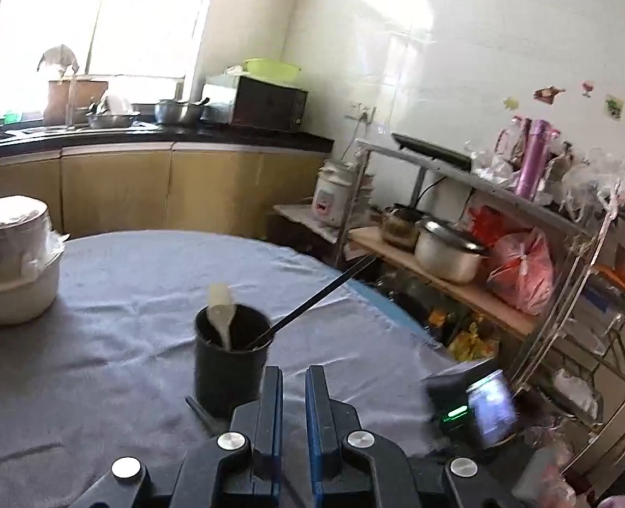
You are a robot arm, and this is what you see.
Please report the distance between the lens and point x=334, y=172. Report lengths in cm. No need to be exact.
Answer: Approx. 133 centimetres.
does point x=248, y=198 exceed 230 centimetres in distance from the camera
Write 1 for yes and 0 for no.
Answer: 0
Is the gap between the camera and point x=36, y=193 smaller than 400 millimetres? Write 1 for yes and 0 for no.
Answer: 0
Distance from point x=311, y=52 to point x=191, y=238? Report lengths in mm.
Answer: Approx. 1548 millimetres.
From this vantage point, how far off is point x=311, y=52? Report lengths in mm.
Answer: Approx. 1711 millimetres.
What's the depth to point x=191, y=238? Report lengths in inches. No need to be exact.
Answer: Approx. 28 inches.
